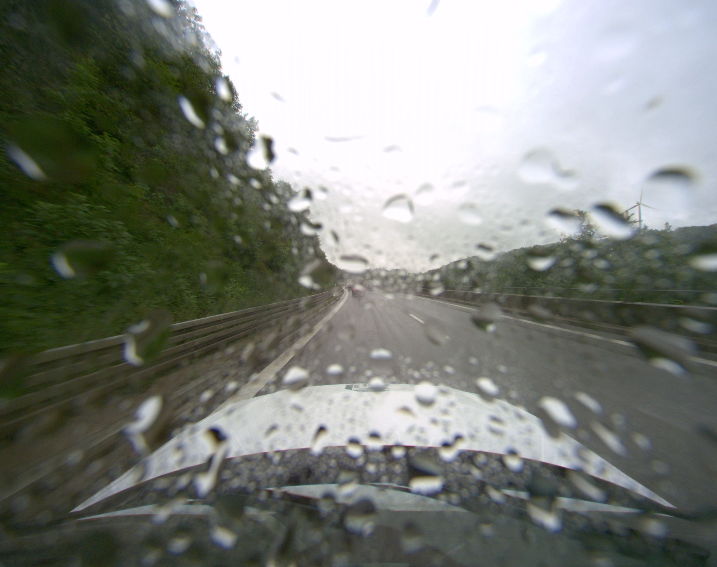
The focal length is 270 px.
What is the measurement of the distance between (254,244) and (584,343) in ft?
47.6

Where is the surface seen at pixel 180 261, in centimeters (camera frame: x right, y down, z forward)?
(-593, -65, 871)

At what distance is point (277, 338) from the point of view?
24.0 ft

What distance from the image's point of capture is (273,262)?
18.2m

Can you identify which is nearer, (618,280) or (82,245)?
(82,245)

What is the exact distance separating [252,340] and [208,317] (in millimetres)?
1117

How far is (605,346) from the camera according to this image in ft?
20.6

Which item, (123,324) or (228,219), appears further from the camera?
(228,219)

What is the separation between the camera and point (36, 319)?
4.24 m

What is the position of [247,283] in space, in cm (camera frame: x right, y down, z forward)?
(-542, 5, 1252)

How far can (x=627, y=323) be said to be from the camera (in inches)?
315

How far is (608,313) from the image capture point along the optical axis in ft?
28.5

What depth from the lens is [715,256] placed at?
37.3 ft

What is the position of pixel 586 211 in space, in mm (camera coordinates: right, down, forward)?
(17496, -5426, 21068)

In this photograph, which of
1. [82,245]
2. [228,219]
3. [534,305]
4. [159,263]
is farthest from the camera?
[228,219]

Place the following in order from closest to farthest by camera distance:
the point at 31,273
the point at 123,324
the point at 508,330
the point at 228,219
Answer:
the point at 123,324, the point at 31,273, the point at 508,330, the point at 228,219

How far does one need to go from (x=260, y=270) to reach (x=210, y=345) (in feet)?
33.0

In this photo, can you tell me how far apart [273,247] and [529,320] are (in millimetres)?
16400

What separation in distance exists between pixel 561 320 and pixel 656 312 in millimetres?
2741

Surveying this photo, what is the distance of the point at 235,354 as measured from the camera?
558 centimetres

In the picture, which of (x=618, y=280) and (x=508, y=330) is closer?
(x=508, y=330)

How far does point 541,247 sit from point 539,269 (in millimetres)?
1870

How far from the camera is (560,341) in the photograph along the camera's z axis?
682 cm
